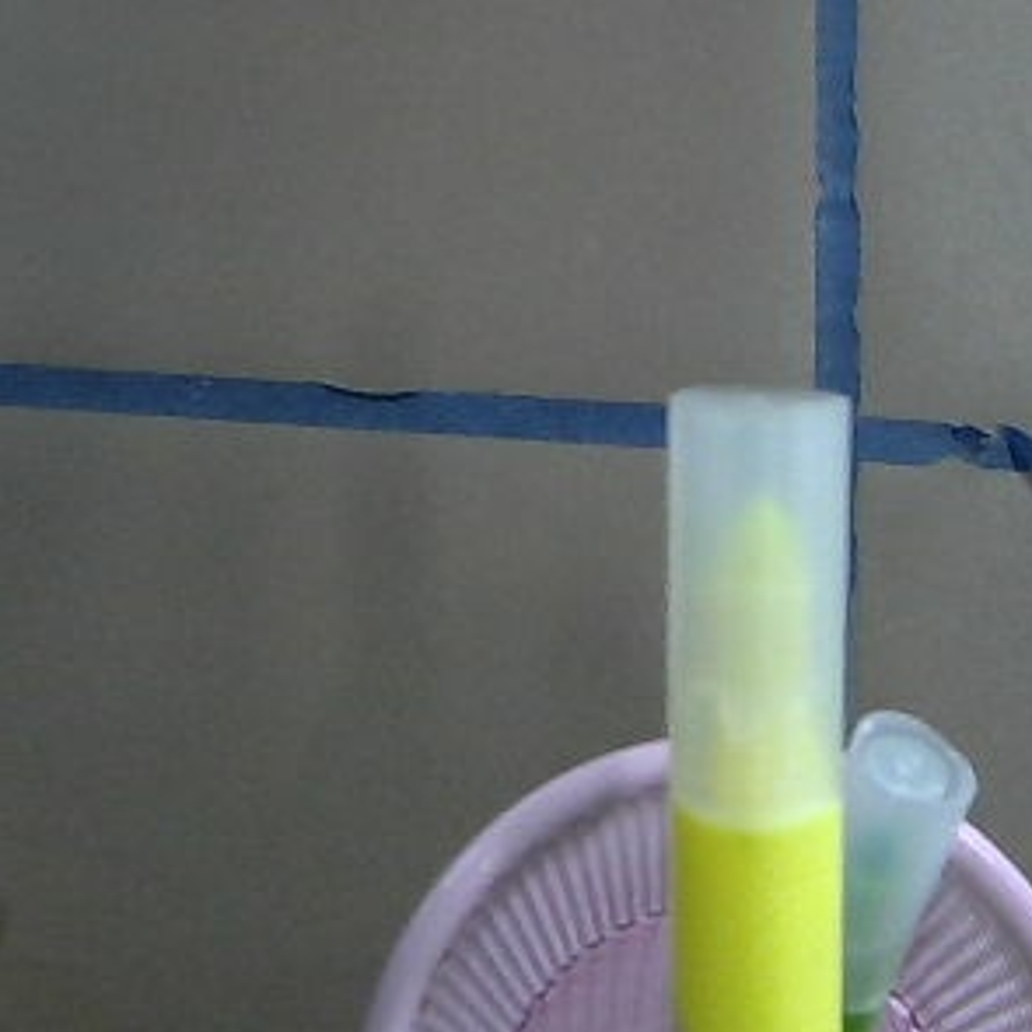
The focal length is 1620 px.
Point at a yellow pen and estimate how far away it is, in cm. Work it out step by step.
Pixel: (757, 456)
Opposite edges: (669, 780), (841, 780)
Size in the image = 841 - 669 = 172 px
Real size ≈ 1.4 cm
Depth = focal length · real size / size in the image = 1620 · 1.4 / 172 = 13.2 cm
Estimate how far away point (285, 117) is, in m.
0.381
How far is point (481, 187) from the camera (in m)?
0.368
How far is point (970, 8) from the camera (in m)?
0.387
